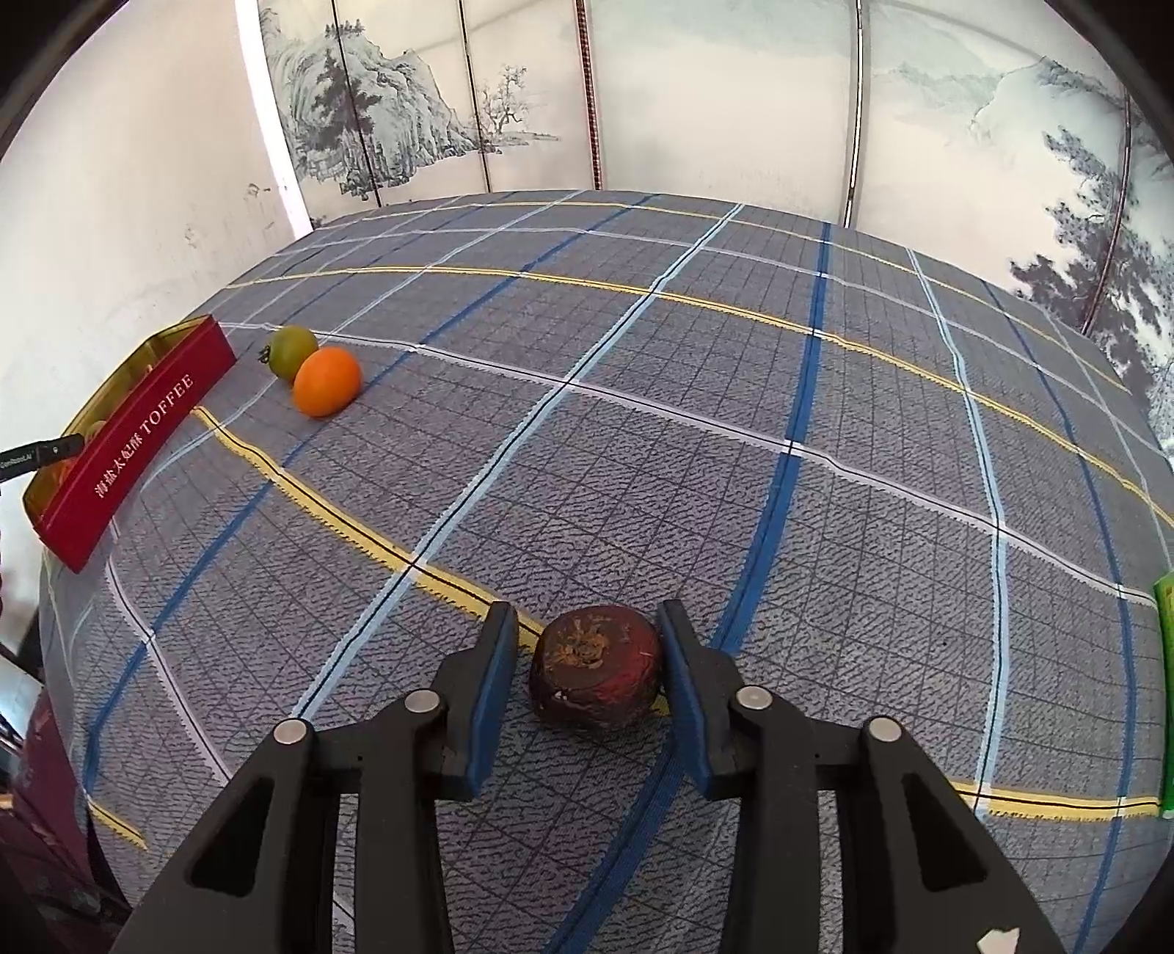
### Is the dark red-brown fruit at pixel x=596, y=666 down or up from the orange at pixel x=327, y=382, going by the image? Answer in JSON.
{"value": "down"}

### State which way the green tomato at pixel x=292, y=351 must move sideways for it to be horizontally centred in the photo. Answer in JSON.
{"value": "right"}

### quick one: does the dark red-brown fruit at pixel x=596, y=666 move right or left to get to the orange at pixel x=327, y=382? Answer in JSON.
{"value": "left"}

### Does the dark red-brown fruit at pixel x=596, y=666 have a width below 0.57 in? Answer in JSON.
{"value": false}

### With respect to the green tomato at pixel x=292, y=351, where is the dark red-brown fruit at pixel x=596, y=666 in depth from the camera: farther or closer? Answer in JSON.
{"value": "closer"}

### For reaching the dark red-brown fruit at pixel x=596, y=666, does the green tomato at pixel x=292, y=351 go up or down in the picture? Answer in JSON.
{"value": "down"}

